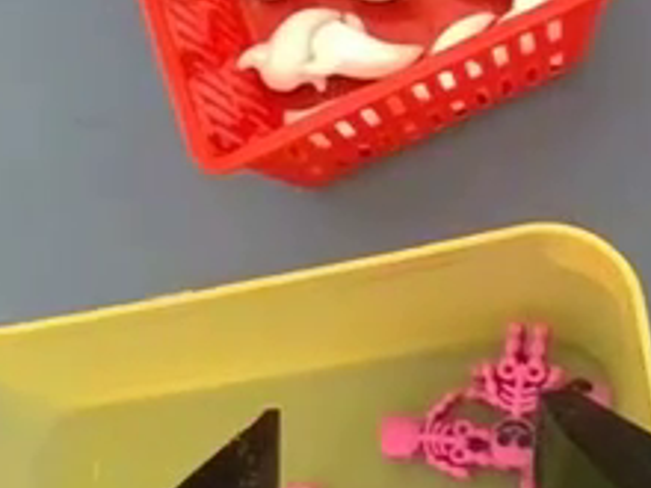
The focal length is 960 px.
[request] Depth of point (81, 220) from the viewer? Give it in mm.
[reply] Depth: 308 mm.
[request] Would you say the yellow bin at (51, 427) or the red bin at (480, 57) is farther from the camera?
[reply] The yellow bin is more distant.
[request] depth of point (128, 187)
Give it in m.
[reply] 0.306 m, roughly.
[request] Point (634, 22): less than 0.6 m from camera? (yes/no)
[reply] yes
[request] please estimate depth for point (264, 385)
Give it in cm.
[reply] I'd say 26.8 cm.
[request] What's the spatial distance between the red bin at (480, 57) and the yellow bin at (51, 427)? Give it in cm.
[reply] Approximately 16.1 cm.
